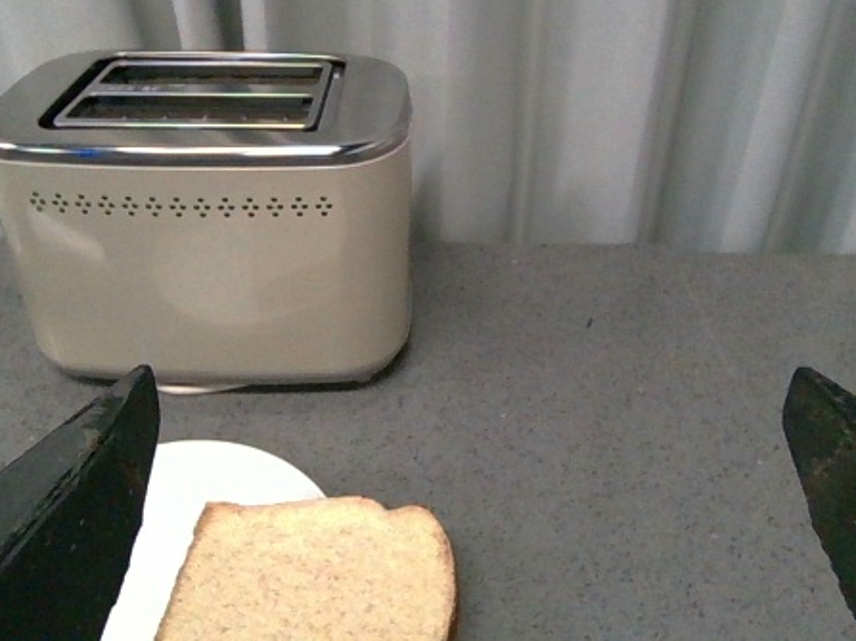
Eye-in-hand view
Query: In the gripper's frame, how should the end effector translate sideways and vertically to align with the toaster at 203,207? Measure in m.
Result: 0.11 m to the left; 0.14 m down
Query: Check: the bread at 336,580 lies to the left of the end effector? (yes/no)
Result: Yes
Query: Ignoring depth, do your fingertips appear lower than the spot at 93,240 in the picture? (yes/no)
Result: Yes
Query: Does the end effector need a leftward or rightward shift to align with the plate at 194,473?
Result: Left
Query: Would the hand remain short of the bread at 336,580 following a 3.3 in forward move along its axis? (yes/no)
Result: Yes
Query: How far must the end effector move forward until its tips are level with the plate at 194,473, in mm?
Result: 225 mm
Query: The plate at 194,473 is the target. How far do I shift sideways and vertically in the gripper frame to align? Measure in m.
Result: 0.12 m to the left; 0.27 m down
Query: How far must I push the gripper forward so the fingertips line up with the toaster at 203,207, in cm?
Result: 29 cm
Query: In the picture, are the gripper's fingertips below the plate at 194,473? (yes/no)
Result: No
